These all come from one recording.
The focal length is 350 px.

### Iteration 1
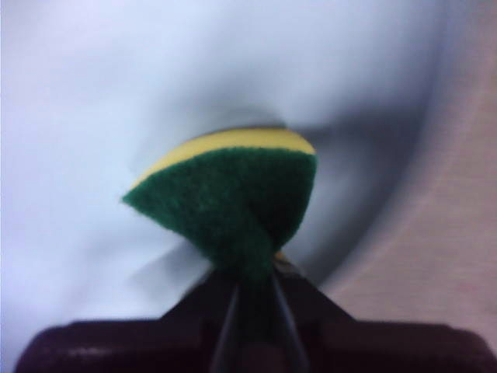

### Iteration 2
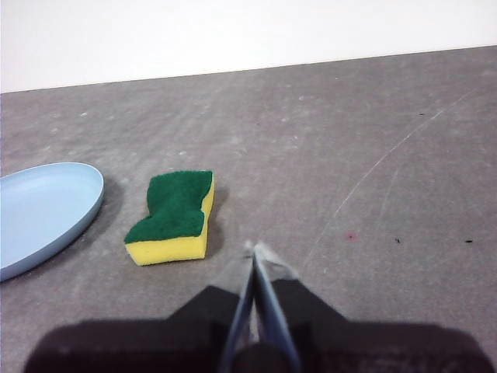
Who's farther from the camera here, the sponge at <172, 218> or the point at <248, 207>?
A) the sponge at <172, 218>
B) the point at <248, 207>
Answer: B) the point at <248, 207>
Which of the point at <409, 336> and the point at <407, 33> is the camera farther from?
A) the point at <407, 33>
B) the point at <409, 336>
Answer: A) the point at <407, 33>
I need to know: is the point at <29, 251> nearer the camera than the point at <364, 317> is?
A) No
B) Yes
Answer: A) No
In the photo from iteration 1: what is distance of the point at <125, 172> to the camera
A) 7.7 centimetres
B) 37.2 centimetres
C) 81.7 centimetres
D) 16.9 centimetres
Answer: D) 16.9 centimetres
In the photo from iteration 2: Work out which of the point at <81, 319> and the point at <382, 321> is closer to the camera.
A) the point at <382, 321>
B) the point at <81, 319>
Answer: A) the point at <382, 321>
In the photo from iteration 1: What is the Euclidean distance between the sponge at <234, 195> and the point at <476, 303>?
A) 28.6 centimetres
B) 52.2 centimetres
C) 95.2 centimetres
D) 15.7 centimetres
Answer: A) 28.6 centimetres
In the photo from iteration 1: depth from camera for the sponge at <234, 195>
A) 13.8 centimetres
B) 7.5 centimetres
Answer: A) 13.8 centimetres
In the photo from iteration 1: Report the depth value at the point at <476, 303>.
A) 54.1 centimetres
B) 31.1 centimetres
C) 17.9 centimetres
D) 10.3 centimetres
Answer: B) 31.1 centimetres
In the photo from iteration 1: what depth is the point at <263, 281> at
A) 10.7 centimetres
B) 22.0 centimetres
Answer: A) 10.7 centimetres
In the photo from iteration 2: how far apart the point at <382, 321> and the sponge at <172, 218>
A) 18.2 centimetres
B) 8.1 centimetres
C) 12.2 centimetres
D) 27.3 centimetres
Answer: A) 18.2 centimetres
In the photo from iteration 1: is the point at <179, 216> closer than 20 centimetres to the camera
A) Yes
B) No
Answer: A) Yes
